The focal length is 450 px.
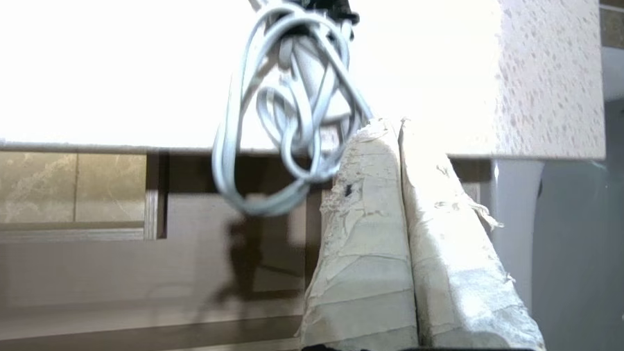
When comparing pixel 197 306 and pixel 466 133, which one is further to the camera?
pixel 197 306

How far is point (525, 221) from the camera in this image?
0.589m

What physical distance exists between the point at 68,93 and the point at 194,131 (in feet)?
0.223

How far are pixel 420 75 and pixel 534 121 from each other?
10.0 centimetres

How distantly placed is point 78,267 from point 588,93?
2.525ft

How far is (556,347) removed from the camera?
0.966 meters

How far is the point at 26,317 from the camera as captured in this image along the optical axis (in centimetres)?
75.2

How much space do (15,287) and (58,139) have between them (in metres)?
0.624

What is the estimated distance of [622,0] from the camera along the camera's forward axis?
0.640 metres

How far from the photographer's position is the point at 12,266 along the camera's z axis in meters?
0.749

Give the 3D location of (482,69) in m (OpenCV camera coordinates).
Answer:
(0.126, -0.078, 0.317)

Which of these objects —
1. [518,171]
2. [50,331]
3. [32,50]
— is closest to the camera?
[32,50]

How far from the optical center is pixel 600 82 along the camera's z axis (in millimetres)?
340

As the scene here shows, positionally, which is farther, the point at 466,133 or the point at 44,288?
the point at 44,288

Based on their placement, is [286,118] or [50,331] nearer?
[286,118]

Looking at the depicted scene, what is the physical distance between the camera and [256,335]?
2.432 ft

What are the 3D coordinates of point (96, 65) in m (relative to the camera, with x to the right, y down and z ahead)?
(-0.120, -0.062, 0.262)

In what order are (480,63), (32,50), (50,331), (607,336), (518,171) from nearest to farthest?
(32,50) → (480,63) → (518,171) → (50,331) → (607,336)

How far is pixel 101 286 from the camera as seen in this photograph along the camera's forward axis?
2.554 ft

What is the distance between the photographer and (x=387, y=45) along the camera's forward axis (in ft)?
0.990

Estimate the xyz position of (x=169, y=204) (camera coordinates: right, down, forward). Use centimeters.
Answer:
(-24.4, 5.0, 80.6)

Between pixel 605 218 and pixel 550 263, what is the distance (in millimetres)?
184
